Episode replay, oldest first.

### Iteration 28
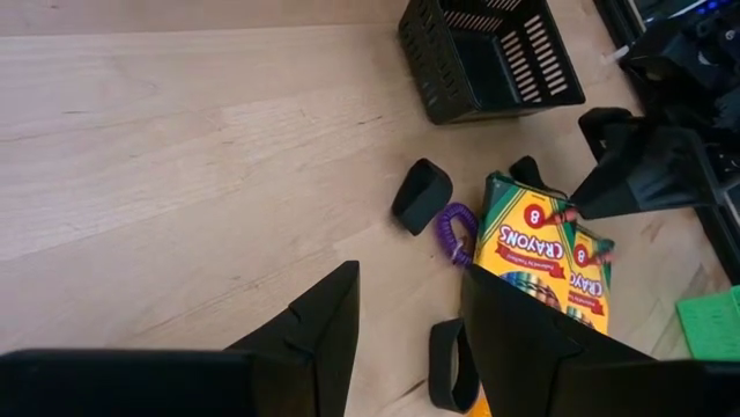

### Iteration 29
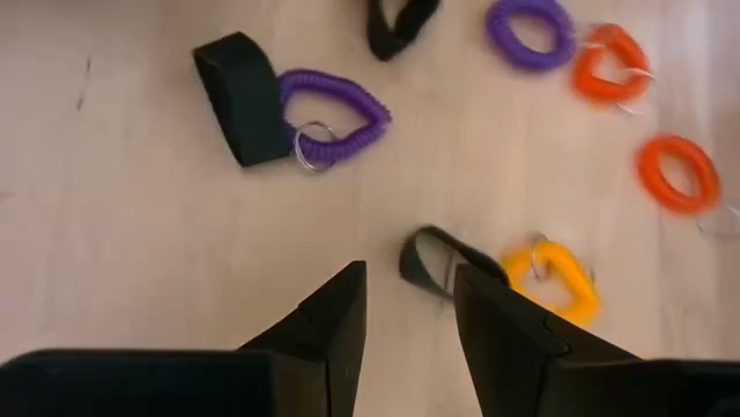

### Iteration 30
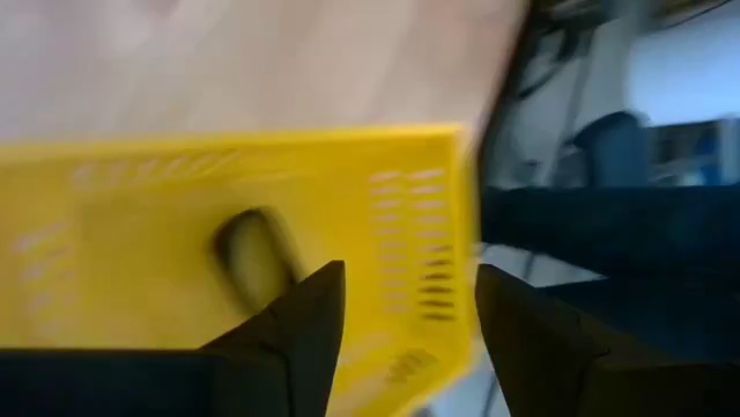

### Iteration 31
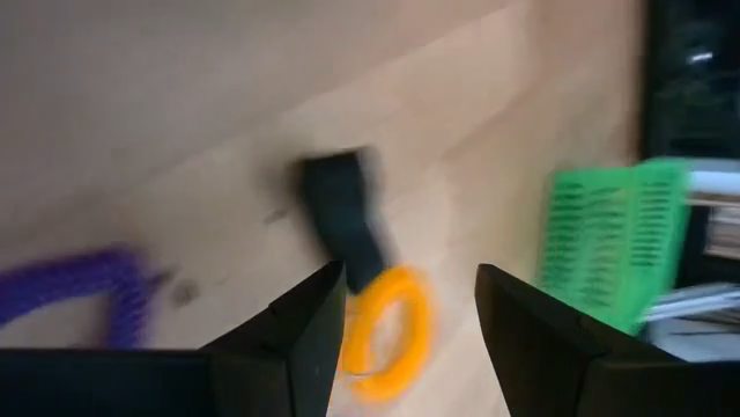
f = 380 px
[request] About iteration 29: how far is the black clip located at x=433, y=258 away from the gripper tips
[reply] 66 mm
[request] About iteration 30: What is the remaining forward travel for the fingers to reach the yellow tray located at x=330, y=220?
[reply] 73 mm
